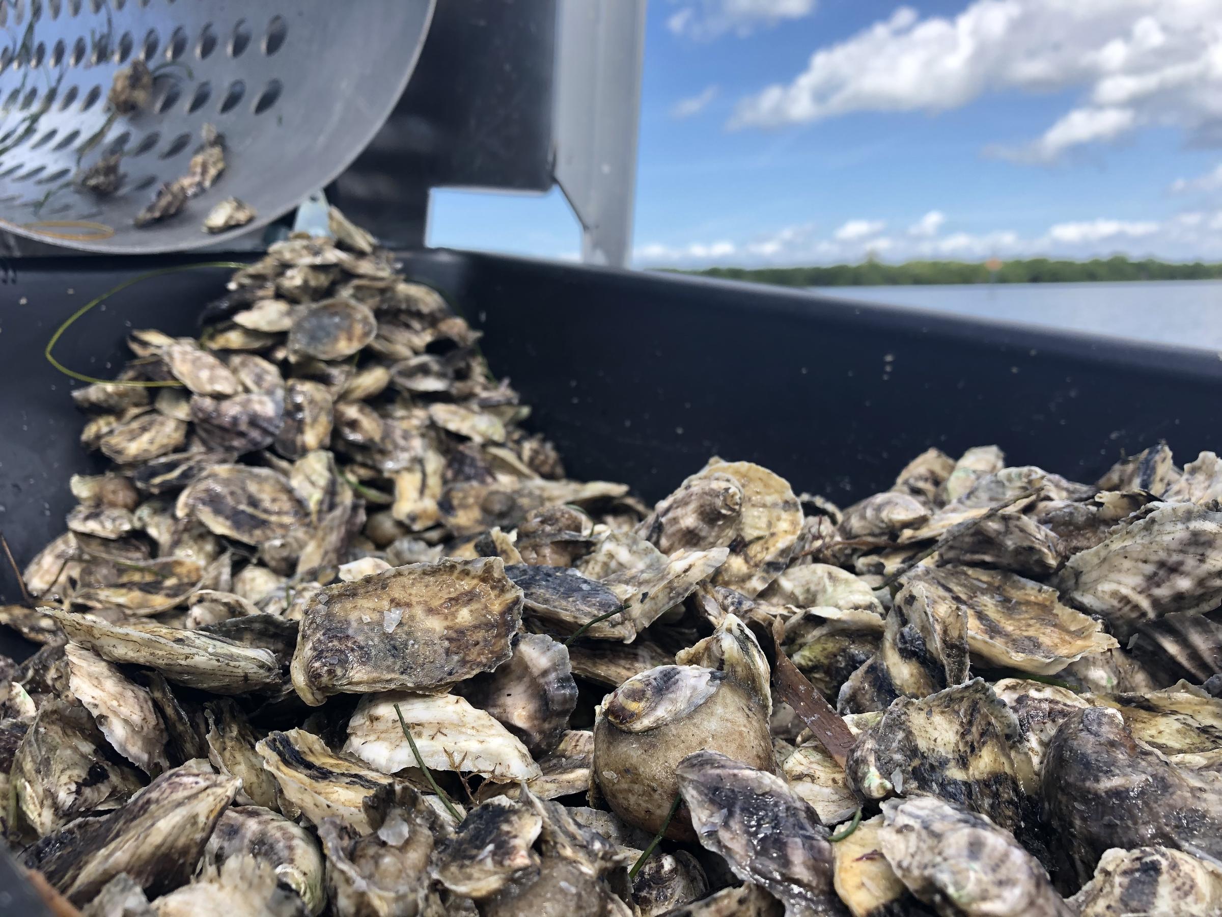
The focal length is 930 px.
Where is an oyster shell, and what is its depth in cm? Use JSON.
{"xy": [406, 628], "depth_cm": 29.7}
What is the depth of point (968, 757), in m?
0.262
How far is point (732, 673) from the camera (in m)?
0.284
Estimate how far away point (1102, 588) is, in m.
0.333
